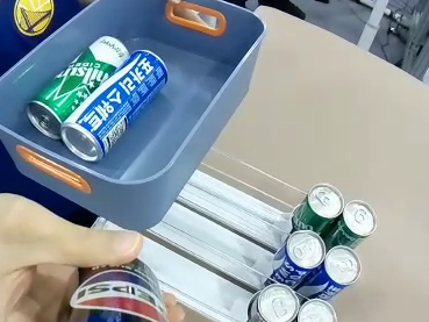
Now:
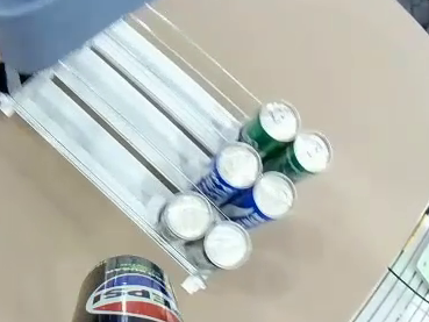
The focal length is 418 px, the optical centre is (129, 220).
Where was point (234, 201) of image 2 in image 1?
[307, 282]
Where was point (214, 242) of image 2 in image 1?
[305, 320]
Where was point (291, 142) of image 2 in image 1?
[340, 216]
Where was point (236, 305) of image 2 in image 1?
out of view
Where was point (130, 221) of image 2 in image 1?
out of view
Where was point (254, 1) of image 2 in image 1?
[263, 102]
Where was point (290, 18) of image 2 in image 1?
[297, 106]
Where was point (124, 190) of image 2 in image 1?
[208, 300]
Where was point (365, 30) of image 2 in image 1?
[361, 95]
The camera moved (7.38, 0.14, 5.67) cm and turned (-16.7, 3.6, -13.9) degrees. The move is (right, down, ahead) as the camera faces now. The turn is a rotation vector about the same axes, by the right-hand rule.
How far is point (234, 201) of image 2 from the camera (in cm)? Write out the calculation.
Same point in image 1: (307, 282)
Lens distortion: too large to triangulate
Estimated depth ≈ 50.5 cm
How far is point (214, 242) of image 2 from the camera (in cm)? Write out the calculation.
Same point in image 1: (305, 320)
Lens distortion: too large to triangulate
Estimated depth ≈ 44.2 cm
